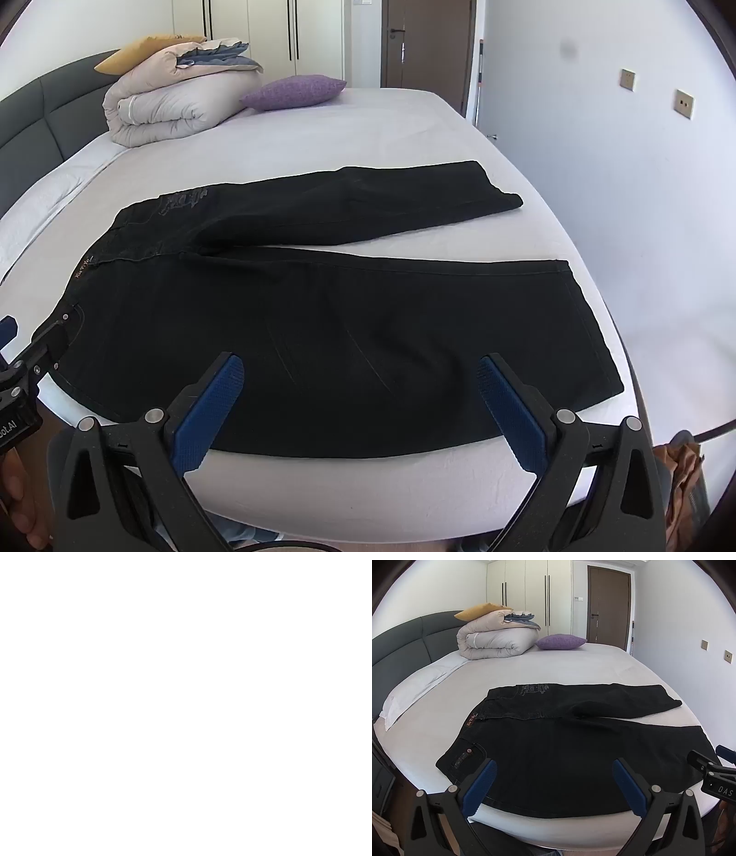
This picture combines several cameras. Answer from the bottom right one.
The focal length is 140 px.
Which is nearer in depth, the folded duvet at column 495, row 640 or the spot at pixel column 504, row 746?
the spot at pixel column 504, row 746
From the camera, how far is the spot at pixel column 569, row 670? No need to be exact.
67 cm
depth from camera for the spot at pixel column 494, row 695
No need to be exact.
49 cm
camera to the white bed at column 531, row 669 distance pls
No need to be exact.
69 cm
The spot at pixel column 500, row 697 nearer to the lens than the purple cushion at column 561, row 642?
yes
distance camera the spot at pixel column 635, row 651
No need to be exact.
218 cm
